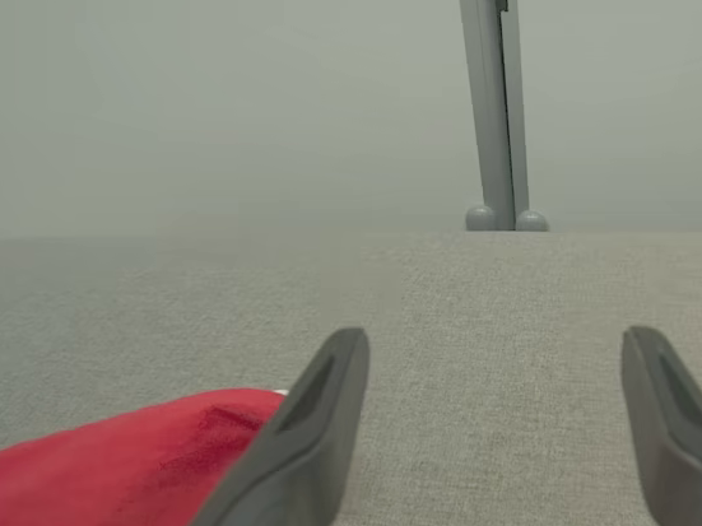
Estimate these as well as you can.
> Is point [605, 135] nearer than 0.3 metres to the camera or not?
No
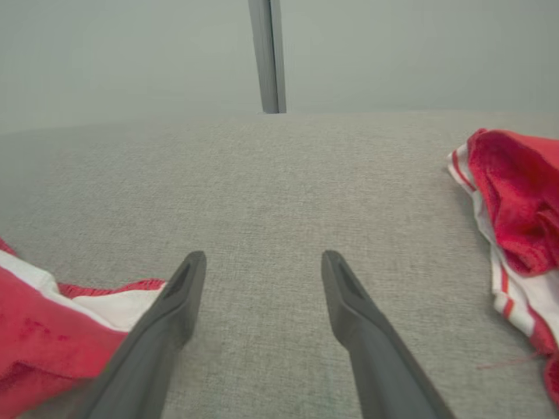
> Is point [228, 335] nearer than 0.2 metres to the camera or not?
Yes
